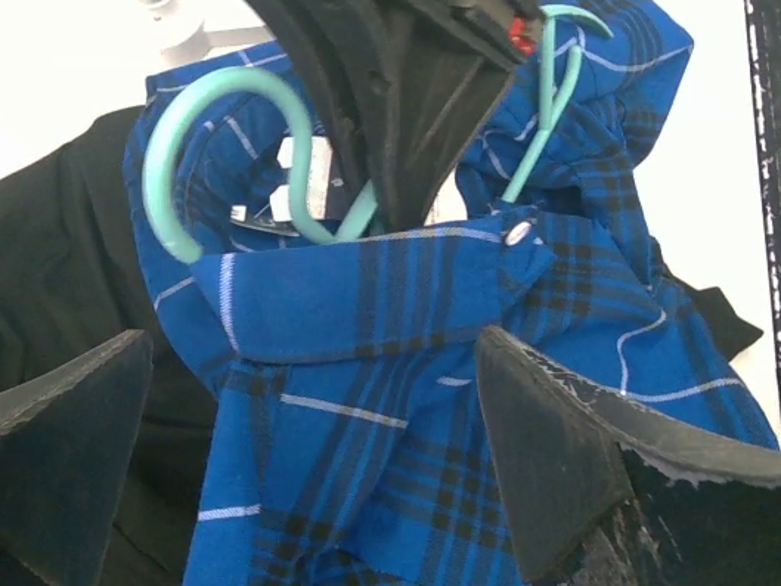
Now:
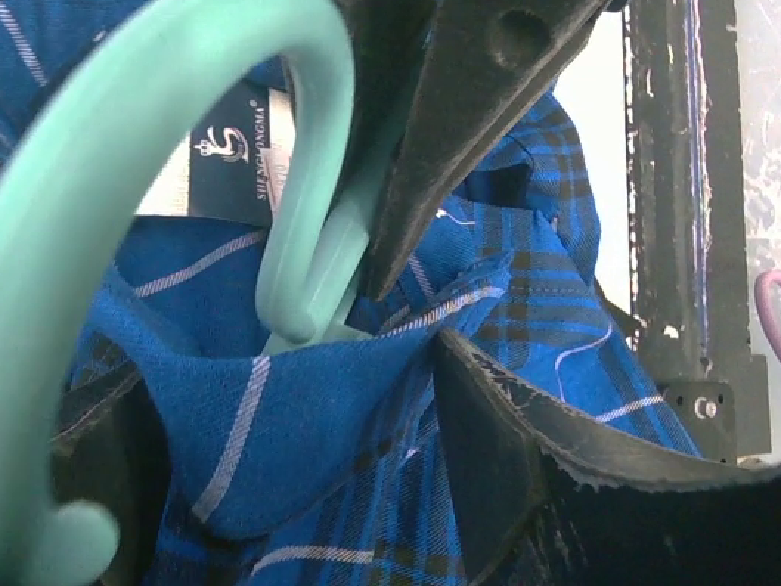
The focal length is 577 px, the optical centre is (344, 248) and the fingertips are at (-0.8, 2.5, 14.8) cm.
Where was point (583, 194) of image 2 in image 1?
[632, 206]
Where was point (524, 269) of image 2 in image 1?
[586, 258]
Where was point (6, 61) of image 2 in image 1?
[233, 146]
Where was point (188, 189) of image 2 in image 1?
[325, 205]
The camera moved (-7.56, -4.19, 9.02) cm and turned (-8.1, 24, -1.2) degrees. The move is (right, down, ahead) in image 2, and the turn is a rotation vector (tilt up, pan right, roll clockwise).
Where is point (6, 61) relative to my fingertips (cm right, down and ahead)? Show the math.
Match in image 1: (233, 146)
Lens distortion: too large to triangulate
Estimated depth ≈ 15.0 cm
Right of the camera = (x - centre x) * depth / focal length = (6 - 344) * 15.0 / 577 = -8.8 cm
Down from the camera = (y - centre y) * depth / focal length = (61 - 248) * 15.0 / 577 = -4.9 cm
Offset = (right, down, depth) - fingertips = (-8.8, -4.9, 15.0) - (-0.8, 2.5, 14.8) = (-8.0, -7.4, 0.2) cm
Would the fingertips close on that exact spot? no
